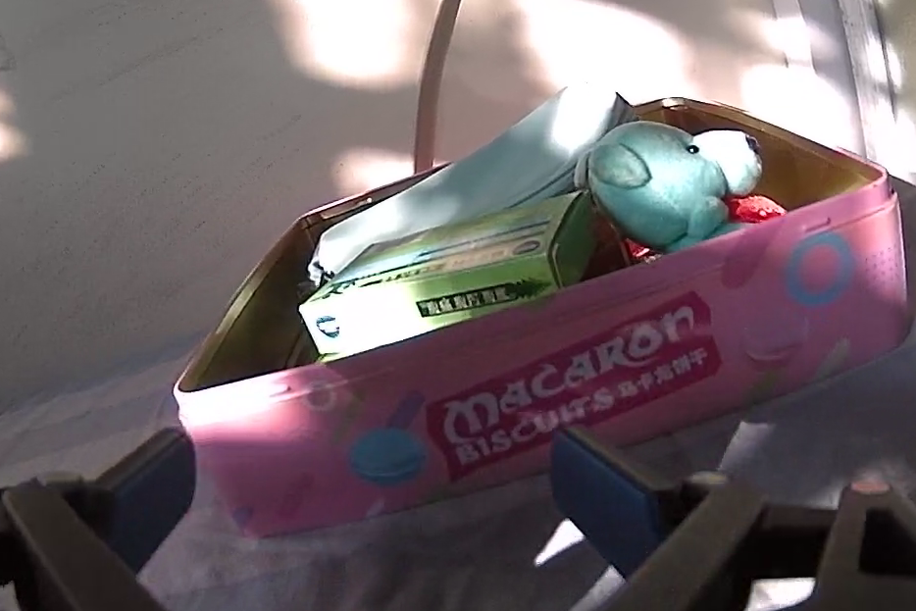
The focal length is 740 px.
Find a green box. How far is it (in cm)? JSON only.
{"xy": [432, 280], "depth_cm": 30.7}
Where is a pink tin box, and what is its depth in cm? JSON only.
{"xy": [737, 320], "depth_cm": 24.5}
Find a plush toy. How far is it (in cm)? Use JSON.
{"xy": [655, 178], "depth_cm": 30.8}
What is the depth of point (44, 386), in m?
0.625
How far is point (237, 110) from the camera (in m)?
0.589
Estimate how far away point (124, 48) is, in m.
0.565
